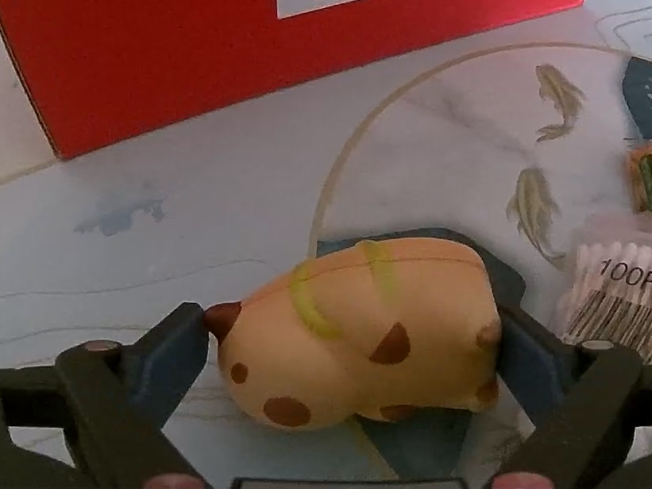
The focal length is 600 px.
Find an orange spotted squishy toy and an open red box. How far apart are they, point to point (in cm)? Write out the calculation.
Orange spotted squishy toy: at (356, 358), depth ~ 13.0 cm
Open red box: at (197, 24), depth ~ 20.7 cm
Gap across the image ~ 11.1 cm
Depth gap = 20.7 - 13.0 = 7.7 cm
Distance = sqrt(gap across the image**2 + depth gap**2) = sqrt(11.1**2 + 7.7**2) = 13.5 cm
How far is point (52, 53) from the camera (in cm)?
18.6
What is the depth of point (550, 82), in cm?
25.8
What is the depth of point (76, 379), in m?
0.084
